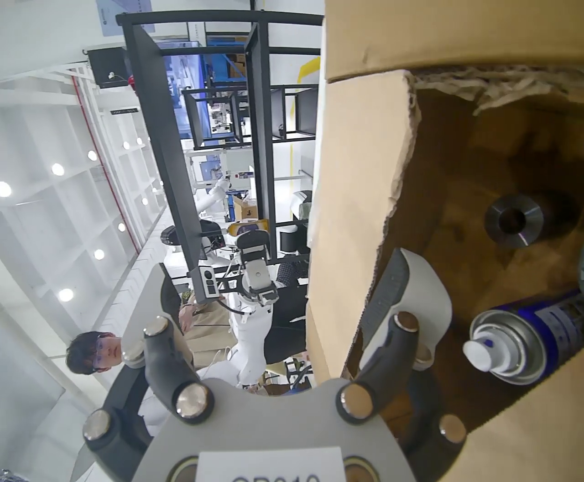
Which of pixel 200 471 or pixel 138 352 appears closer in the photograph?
pixel 200 471

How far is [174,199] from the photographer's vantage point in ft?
2.309

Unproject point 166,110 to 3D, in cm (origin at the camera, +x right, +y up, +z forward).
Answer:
(-39.4, 44.8, 70.7)

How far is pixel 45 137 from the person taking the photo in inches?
119.79

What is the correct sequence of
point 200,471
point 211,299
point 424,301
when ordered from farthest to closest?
point 211,299 → point 424,301 → point 200,471

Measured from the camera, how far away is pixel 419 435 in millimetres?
64

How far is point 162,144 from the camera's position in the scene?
64.4 cm

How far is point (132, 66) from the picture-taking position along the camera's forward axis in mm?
517

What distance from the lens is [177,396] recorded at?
62mm

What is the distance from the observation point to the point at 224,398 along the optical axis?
0.064m

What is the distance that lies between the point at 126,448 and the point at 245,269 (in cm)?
36.4

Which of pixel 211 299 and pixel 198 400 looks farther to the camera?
pixel 211 299

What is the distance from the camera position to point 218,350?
0.956m

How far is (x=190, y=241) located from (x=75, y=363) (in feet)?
2.614

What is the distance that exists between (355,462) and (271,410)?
0.081ft

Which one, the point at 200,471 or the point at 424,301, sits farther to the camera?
the point at 424,301

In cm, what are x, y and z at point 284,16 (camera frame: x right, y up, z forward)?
(-0.1, 61.3, 54.1)

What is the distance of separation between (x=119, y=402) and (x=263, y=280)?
34.4 centimetres

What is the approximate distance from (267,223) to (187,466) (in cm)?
89.8

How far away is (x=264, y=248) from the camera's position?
413 millimetres

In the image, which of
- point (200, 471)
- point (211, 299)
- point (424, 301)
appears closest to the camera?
point (200, 471)

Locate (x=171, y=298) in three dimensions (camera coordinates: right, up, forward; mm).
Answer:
(-54, -26, 106)

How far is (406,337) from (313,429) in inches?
1.47
